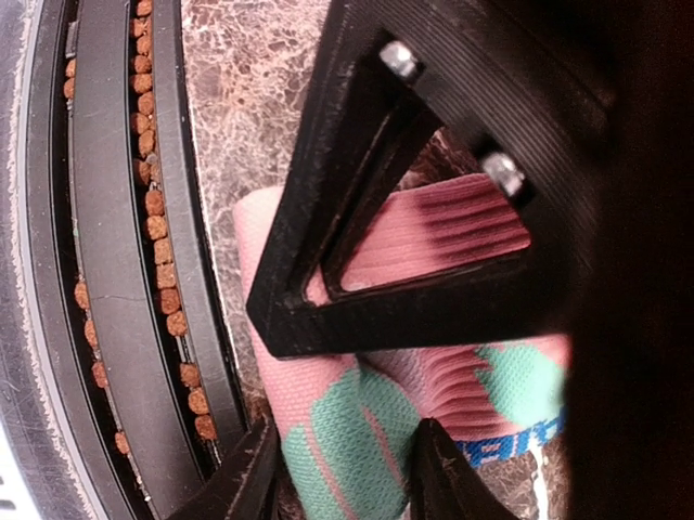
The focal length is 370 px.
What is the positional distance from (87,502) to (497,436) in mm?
134

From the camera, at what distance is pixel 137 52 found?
9.2 centimetres

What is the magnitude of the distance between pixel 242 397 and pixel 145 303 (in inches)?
1.49

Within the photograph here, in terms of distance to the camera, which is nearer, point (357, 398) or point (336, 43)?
point (336, 43)

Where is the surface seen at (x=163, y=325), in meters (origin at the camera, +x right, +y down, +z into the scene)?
(-0.049, 0.018, 0.097)

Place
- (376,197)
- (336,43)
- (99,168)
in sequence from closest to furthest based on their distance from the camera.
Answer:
(336,43)
(376,197)
(99,168)

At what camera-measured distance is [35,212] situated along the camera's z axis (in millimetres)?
87

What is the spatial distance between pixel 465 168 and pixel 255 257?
65mm

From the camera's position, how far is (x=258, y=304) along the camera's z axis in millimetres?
77

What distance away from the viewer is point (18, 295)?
0.08 m

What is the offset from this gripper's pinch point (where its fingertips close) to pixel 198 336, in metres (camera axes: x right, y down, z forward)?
(-0.039, -0.009, 0.015)

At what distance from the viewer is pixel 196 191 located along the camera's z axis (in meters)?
0.10

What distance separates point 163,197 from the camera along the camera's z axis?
0.09m

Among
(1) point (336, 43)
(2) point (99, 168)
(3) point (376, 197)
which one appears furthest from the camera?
(2) point (99, 168)

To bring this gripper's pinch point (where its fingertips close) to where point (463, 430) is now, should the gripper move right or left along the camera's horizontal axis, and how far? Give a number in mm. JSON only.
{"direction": "right", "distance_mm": 34}

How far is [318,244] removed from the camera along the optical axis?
0.07 m

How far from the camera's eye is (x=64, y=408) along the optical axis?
0.09m

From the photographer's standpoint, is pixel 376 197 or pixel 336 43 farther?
pixel 376 197

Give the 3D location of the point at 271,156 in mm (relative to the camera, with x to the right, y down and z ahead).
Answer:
(-18, -29, 98)

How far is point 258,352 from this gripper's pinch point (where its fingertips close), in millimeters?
21

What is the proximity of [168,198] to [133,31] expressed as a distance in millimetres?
58

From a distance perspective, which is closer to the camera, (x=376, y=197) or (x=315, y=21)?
(x=376, y=197)

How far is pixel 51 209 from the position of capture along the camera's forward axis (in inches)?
3.45

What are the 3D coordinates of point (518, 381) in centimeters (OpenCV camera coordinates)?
(4.9, 3.3, 8.8)

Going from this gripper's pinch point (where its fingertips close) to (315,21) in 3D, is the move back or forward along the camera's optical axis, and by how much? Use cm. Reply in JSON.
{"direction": "forward", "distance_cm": 1.7}

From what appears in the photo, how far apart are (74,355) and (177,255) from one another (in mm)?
47
